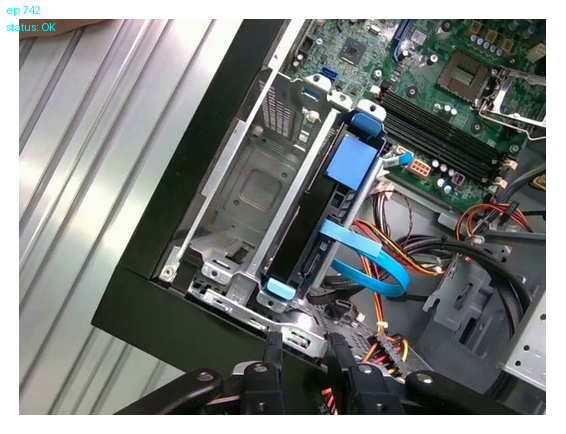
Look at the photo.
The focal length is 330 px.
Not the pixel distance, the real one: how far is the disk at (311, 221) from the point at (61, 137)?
The distance of the disk at (311, 221) from the point at (61, 137) is about 11.8 inches.
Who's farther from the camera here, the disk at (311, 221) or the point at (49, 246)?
Given the disk at (311, 221) and the point at (49, 246), the farther one from the lens is the point at (49, 246).
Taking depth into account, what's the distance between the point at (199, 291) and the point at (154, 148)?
Measured point to point, the point at (199, 291) and the point at (154, 148) are 8.5 inches apart.
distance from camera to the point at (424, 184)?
The estimated depth of the point at (424, 184) from the camera is 12.8 inches.
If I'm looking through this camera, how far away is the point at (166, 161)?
The range from the camera to the point at (166, 161) is 13.4 inches.
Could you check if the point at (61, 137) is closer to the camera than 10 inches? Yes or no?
no
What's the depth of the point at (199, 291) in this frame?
The distance between the lens and the point at (199, 291) is 7.0 inches.
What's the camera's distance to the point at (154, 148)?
The point at (154, 148) is at a depth of 13.4 inches.
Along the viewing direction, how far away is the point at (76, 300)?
The distance between the lens and the point at (76, 300) is 13.5 inches.
